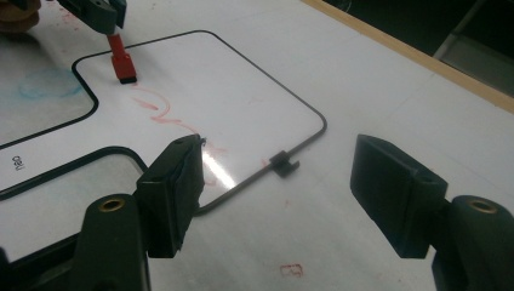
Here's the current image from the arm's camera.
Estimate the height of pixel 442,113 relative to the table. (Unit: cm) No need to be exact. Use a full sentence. Measured up from the table, pixel 442,113 is at 0cm.
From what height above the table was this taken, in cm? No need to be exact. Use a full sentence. The lens's height over the table is 16cm.
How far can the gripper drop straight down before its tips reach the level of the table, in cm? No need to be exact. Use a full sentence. To bring its tips level with the table, the hand must descend 7cm.
